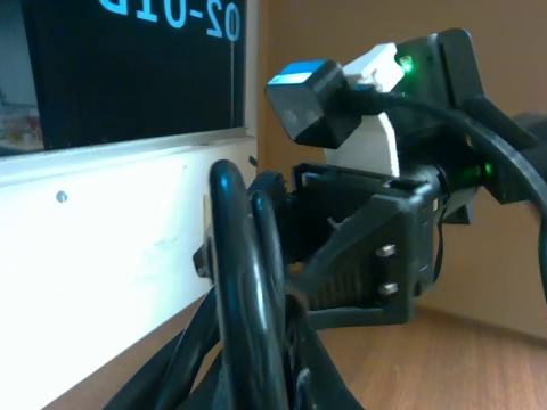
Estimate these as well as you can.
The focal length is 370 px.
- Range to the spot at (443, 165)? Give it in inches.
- 9.5 inches
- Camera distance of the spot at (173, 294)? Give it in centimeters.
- 82.8 centimeters
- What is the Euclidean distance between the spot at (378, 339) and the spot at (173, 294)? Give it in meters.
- 0.457 meters
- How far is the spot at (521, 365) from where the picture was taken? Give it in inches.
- 28.1 inches
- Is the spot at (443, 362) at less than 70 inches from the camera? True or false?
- true
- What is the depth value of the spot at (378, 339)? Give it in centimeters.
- 78.0 centimeters
